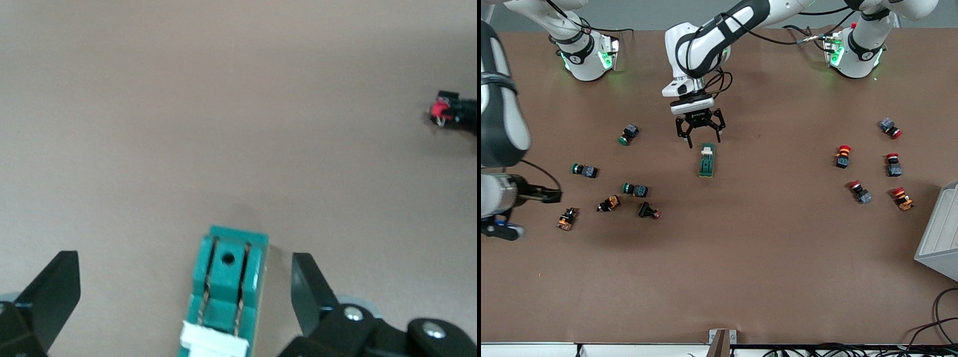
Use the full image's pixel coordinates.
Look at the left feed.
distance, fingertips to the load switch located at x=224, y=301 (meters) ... 0.079
